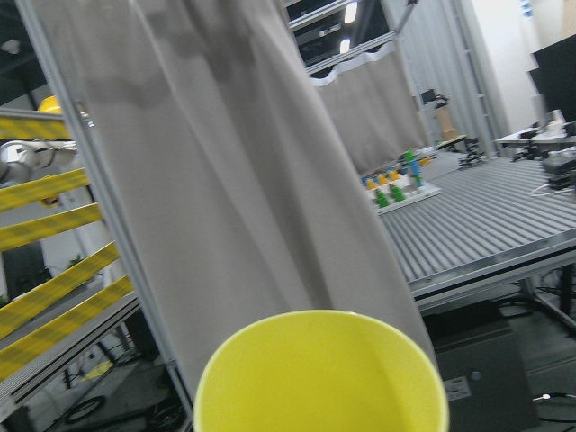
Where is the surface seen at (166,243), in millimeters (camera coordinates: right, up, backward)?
(-269, -57, -927)

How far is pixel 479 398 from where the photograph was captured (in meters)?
1.138

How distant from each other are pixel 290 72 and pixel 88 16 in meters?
0.477

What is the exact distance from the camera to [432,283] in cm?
87.6

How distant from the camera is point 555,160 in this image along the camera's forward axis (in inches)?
49.76

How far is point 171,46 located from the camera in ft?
2.638

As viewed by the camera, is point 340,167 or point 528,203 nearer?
point 340,167

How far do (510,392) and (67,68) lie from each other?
53.38 inches

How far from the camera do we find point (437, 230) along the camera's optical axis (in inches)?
45.68

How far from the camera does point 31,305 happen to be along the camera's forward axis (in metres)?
1.479

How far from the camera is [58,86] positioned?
35.24 inches

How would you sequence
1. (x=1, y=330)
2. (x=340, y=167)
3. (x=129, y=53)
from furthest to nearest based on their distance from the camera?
1. (x=1, y=330)
2. (x=129, y=53)
3. (x=340, y=167)

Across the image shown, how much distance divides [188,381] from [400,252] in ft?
2.005

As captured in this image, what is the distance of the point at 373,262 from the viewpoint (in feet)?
2.675

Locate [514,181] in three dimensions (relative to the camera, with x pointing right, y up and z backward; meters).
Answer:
(0.741, 0.119, -1.366)

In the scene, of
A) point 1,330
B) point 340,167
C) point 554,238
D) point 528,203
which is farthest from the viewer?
point 1,330

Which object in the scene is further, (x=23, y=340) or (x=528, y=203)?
(x=23, y=340)

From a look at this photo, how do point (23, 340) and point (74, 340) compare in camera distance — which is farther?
point (74, 340)

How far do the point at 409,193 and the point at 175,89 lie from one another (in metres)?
1.186

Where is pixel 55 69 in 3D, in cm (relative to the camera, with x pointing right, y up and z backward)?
(-49.8, 31.7, -89.1)

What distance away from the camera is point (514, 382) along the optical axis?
112.0cm

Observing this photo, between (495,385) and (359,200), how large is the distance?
28.67 inches

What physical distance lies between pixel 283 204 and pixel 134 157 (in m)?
0.342
